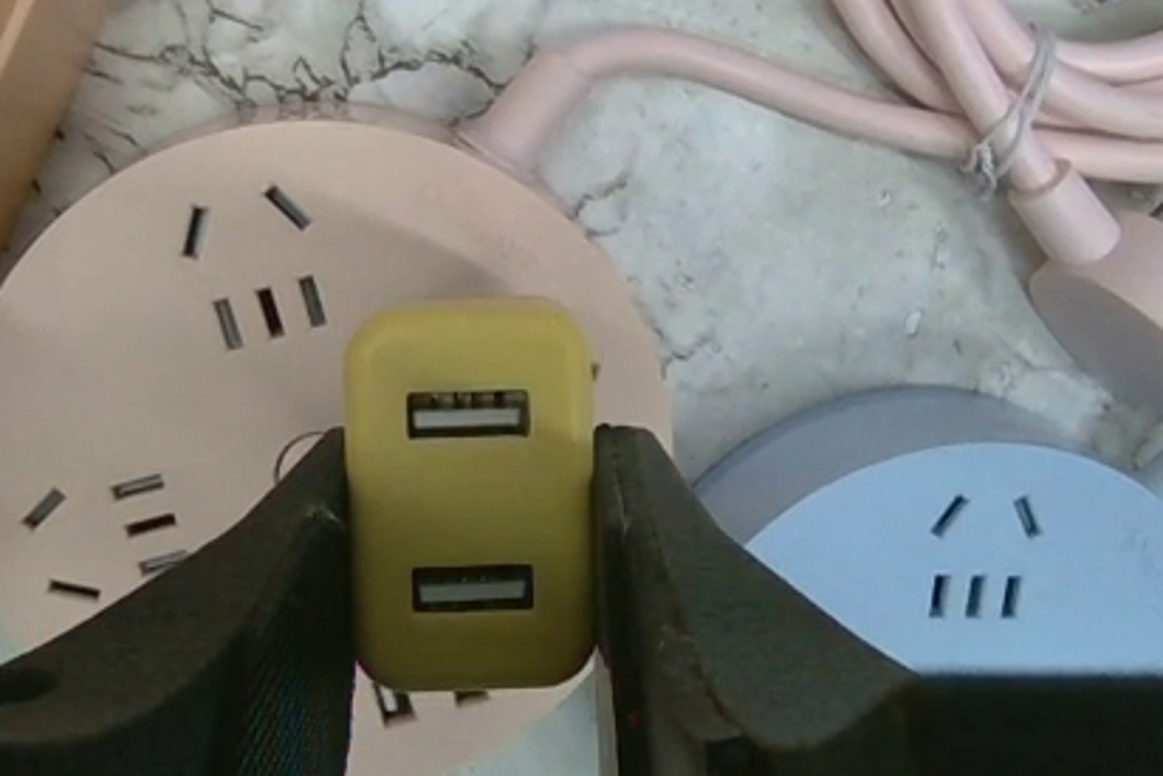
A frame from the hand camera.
For a loop over y counting down from height-1 in top-left-origin pixel coordinates, which is reached first, the yellow plug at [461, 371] or the round blue socket hub?
A) the round blue socket hub
B) the yellow plug
Answer: A
To push the yellow plug toward the round blue socket hub, which side of the yellow plug does my hand go on, right or left, from the camera's view?
A) left
B) right
Answer: A
Would the round blue socket hub survive a crop that discards the right half of the image?
A) no
B) yes
Answer: A
Which side edge of the image is the round pink power strip not nearer to than the yellow plug, left or right?
A) left
B) right
Answer: B
Which of the round blue socket hub or the yellow plug would a ball rolled straight from the camera at constant speed hit first, if aimed at each in turn?
A) the round blue socket hub
B) the yellow plug
Answer: B
If a horizontal line sweeps up the photo from its bottom edge, which would it touch first, the round blue socket hub or the round pink power strip?
A) the round pink power strip
B) the round blue socket hub
Answer: B
